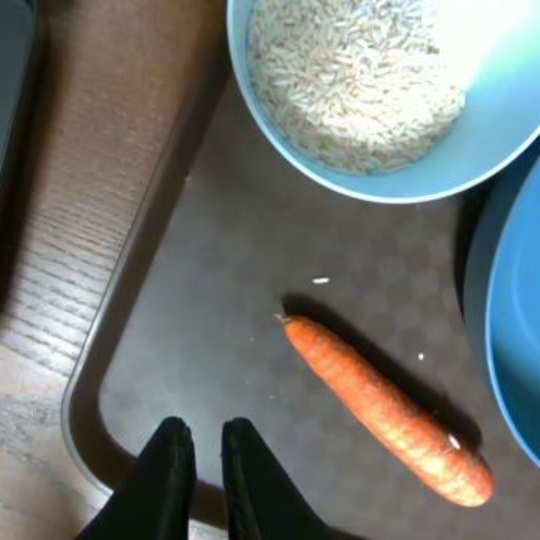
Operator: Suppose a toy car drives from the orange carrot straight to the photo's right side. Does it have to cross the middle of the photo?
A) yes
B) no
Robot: B
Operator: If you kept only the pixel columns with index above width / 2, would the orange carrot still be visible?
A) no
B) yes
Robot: B
